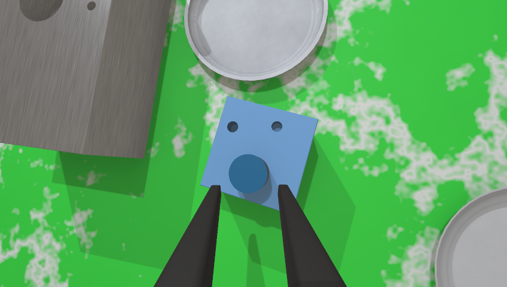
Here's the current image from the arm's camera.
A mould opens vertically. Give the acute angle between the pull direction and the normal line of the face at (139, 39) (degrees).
90 degrees
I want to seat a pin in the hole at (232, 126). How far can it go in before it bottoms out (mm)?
13 mm
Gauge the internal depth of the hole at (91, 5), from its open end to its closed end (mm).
5 mm
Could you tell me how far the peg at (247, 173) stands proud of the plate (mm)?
21 mm
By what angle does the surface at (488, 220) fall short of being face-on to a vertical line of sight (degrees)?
0 degrees
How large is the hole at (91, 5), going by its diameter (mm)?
8 mm
